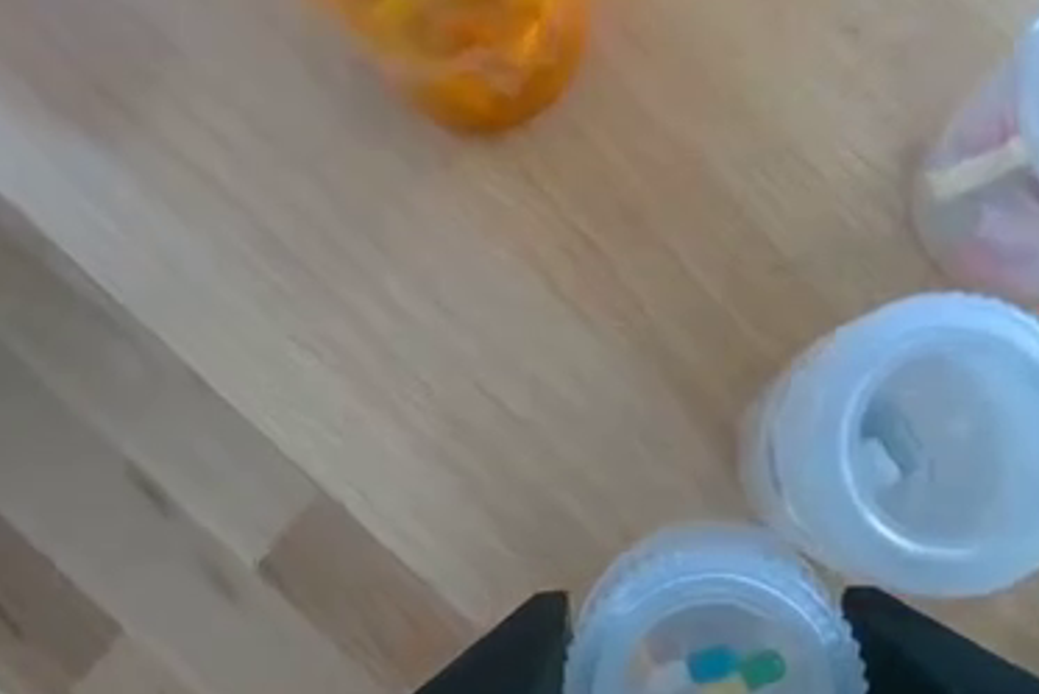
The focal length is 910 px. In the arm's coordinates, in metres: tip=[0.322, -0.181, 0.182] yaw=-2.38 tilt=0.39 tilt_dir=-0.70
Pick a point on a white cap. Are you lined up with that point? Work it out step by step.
White cap: pixel (714, 681)
Spot straight below the gripper: (718, 627)
Offset right in the image ≈ -0.001 m
Offset up in the image ≈ -0.004 m
Image right, in the arm's axes = (cos(yaw), sin(yaw)) = (cos(-2.38), sin(-2.38)) = (-0.724, -0.690)
Image up, in the arm's axes = (-sin(yaw), cos(yaw)) = (0.690, -0.724)
Move = offset right × image right + offset up × image up = -0.001 × (-0.724, -0.690) + (-0.004) × (0.690, -0.724) = (-0.002, 0.004) m
Target = tip + move = (0.322, -0.181) + (-0.002, 0.004) = (0.320, -0.177) m
Distance to move = √((-0.002)² + 0.004²) = 0.004 m
Lined up (within 0.02 m)? 0.004 < 0.02, so yes
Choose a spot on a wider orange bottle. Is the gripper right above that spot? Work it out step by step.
Wider orange bottle: pixel (474, 34)
Spot straight below the gripper: (718, 627)
Offset right in the image ≈ -0.035 m
Offset up in the image ≈ 0.085 m
Image right, in the arm's axes = (cos(yaw), sin(yaw)) = (cos(-2.38), sin(-2.38)) = (-0.724, -0.690)
Image up, in the arm's axes = (-sin(yaw), cos(yaw)) = (0.690, -0.724)
Move = offset right × image right + offset up × image up = -0.035 × (-0.724, -0.690) + 0.085 × (0.690, -0.724) = (0.084, -0.037) m
Target = tip + move = (0.322, -0.181) + (0.084, -0.037) = (0.406, -0.218) m
Distance to move = √(0.084² + (-0.037)²) = 0.092 m
Lined up (within 0.02 m)? 0.092 ≥ 0.02, so no
